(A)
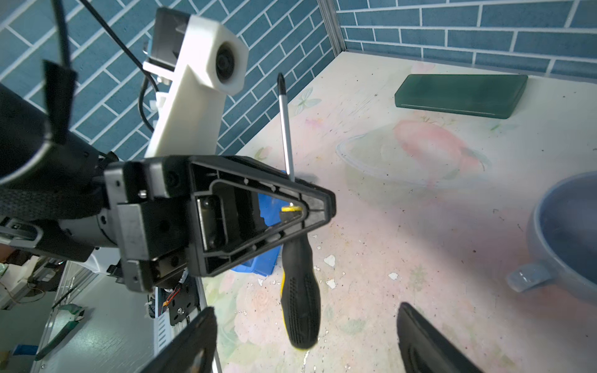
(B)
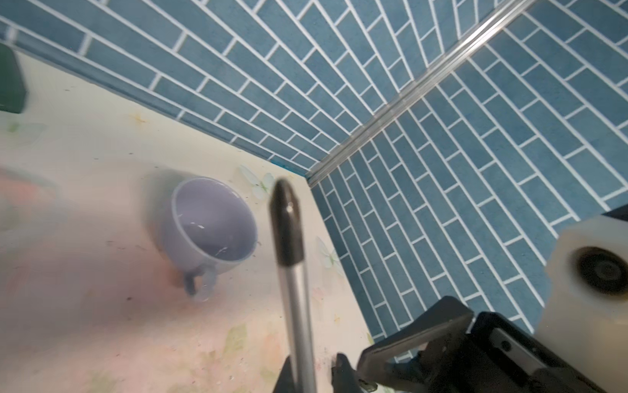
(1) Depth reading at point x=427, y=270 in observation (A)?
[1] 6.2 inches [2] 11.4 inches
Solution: 2
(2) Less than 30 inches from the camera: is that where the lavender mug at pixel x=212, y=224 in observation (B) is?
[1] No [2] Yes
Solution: 2
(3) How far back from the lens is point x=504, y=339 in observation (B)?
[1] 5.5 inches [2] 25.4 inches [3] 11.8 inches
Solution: 1
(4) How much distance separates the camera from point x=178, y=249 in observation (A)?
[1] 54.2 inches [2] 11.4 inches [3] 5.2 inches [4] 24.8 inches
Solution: 3
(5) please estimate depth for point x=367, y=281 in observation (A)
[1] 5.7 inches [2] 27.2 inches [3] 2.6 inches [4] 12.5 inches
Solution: 4
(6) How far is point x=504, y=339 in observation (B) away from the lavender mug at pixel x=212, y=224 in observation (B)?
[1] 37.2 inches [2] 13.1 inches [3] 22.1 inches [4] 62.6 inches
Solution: 2
